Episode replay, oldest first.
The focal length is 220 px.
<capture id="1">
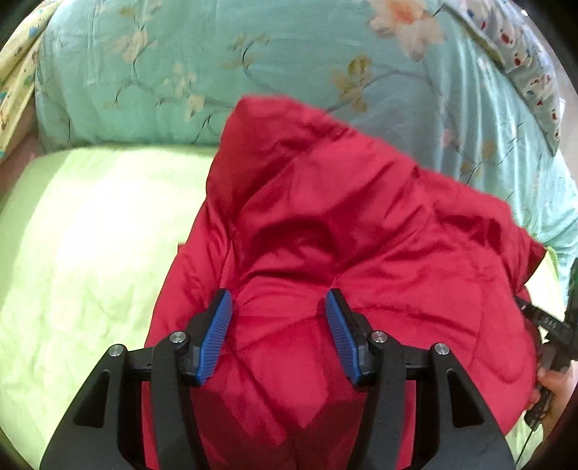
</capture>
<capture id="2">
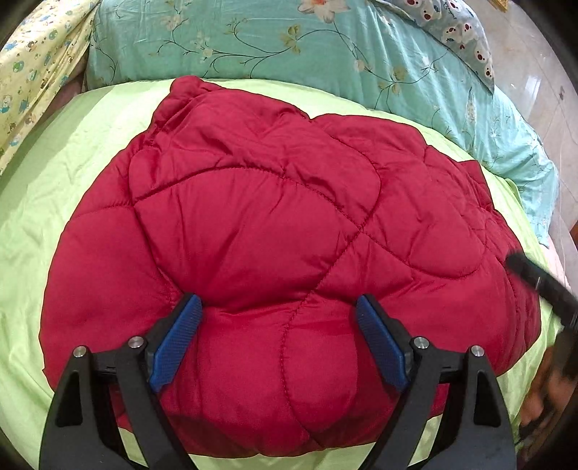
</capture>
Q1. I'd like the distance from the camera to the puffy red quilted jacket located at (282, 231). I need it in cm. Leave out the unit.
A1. 11.4

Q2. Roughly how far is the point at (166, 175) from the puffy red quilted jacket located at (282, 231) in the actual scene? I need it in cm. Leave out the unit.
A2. 8.3

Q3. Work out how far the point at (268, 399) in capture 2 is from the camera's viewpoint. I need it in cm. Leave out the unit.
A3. 8.2

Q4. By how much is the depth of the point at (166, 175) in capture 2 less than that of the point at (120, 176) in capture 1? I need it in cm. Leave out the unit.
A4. 9.6

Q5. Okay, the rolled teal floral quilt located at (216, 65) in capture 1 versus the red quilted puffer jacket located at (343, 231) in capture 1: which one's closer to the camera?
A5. red quilted puffer jacket

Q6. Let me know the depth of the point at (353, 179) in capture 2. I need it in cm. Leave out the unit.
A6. 13.5

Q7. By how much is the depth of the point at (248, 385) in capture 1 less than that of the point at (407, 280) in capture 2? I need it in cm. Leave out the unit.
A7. 2.3

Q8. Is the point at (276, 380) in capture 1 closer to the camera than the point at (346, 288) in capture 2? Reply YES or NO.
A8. YES

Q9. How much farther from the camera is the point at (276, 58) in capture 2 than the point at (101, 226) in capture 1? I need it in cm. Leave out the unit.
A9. 17.9

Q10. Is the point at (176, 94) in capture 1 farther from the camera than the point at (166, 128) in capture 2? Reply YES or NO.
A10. YES

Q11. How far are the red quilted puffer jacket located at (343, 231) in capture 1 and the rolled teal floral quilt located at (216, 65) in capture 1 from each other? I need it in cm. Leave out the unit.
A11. 21.4

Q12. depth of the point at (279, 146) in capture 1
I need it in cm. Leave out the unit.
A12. 11.8

